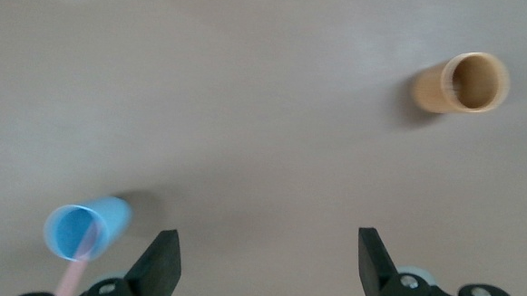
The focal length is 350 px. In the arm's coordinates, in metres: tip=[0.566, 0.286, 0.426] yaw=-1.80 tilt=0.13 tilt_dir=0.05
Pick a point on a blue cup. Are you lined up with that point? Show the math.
Blue cup: pixel (100, 232)
Spot straight below the gripper: (292, 148)
Offset right in the picture ≈ -0.271 m
Offset up in the picture ≈ -0.105 m
Picture right, in the arm's axes = (cos(yaw), sin(yaw)) = (cos(-1.80), sin(-1.80)) = (-0.227, -0.974)
Picture up, in the arm's axes = (-sin(yaw), cos(yaw)) = (0.974, -0.227)
Move = offset right × picture right + offset up × picture up = -0.271 × (-0.227, -0.974) + (-0.105) × (0.974, -0.227) = (-0.041, 0.288) m
New position = tip + move = (0.566, 0.286) + (-0.041, 0.288) = (0.525, 0.574) m
Distance to move = √((-0.041)² + 0.288²) = 0.291 m
Lined up (within 0.02 m)? 0.291 ≥ 0.02, so no
